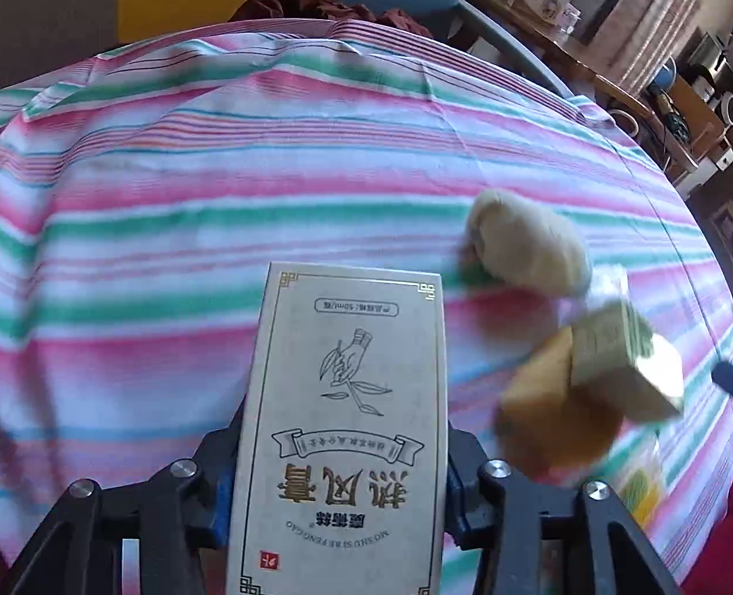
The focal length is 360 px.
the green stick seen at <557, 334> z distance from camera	Green stick not visible.
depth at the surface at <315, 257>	16.8 centimeters.
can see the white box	True.
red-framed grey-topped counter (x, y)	Not found.
